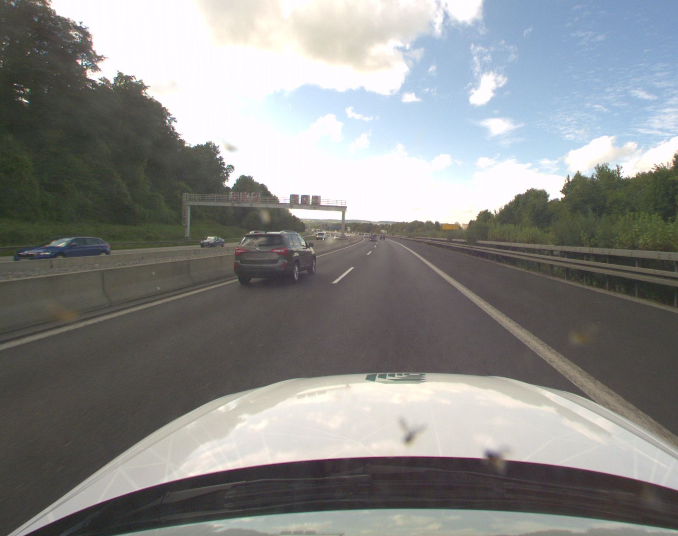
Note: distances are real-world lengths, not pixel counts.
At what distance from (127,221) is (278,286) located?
214ft

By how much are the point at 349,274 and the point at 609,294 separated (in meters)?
8.95

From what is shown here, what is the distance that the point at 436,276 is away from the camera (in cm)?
1326

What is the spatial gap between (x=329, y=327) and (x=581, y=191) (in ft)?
167

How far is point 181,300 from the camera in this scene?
9724mm

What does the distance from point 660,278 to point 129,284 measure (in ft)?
41.8

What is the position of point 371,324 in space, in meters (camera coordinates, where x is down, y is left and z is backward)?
(0.96, -0.60, -6.44)

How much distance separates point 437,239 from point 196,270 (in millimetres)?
40209

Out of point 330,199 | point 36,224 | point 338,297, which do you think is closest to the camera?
point 338,297

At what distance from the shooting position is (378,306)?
26.3 ft

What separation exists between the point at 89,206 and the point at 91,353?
65.2 m

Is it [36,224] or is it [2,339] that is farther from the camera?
[36,224]

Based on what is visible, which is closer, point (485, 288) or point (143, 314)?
point (143, 314)

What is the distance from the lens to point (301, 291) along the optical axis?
1068 cm

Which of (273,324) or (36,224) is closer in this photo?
(273,324)

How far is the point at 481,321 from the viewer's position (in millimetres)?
6251

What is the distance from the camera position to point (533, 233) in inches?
730

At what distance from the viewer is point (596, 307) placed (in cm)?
689

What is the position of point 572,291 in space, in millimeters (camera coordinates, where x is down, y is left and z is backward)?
(635, -6205, -9019)

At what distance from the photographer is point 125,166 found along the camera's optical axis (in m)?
75.1

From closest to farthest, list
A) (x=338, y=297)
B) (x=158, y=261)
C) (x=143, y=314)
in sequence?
1. (x=143, y=314)
2. (x=338, y=297)
3. (x=158, y=261)

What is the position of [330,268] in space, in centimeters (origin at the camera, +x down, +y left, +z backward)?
(0, 31, -1770)

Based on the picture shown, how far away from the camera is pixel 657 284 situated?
8.24 m
